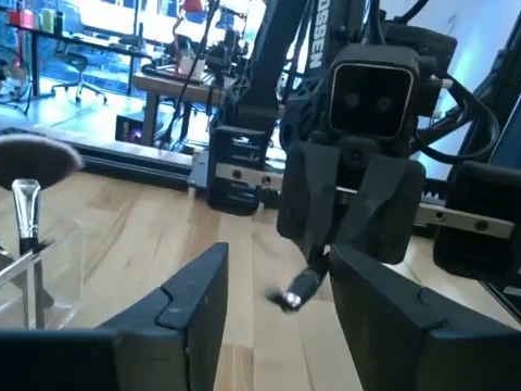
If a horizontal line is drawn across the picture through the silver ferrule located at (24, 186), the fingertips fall below it.
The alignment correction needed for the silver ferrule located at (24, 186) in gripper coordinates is 17.9 cm left and 2.5 cm down.
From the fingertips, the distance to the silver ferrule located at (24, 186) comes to 23.6 cm.
